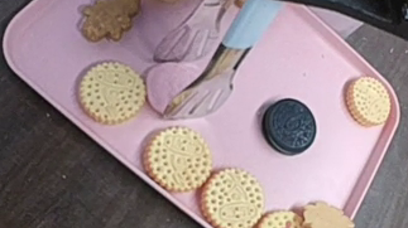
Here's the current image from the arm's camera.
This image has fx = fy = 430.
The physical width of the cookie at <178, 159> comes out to 4.9 cm.
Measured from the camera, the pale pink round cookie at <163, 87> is 31.3 cm away.
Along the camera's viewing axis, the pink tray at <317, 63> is 37.9 cm out.
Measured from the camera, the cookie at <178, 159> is 29.8 cm away.
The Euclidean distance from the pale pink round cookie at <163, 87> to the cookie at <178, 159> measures 5.7 cm.
